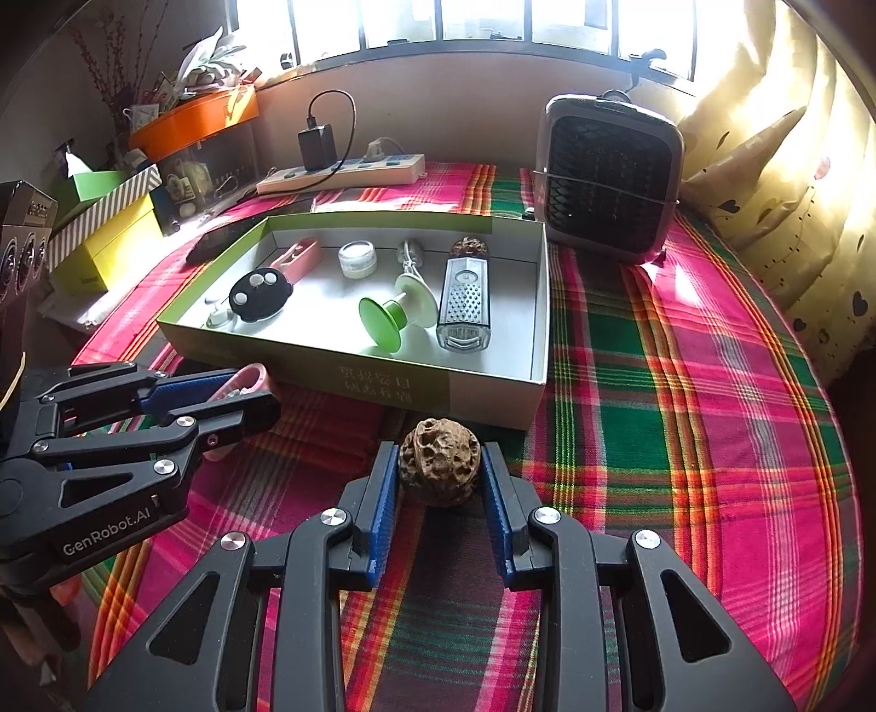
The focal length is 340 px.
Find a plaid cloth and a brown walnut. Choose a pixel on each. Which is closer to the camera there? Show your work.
Plaid cloth: pixel (685, 384), depth ≈ 16.0 cm
Brown walnut: pixel (439, 460), depth ≈ 10.1 cm
Depths: 10.1 < 16.0
Closer to the camera: brown walnut
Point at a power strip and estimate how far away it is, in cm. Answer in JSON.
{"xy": [345, 173], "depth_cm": 38.8}
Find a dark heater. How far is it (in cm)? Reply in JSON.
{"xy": [608, 181], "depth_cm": 19.8}
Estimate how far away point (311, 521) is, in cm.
7.5
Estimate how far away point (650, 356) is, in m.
0.18
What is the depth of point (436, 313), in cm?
17.8
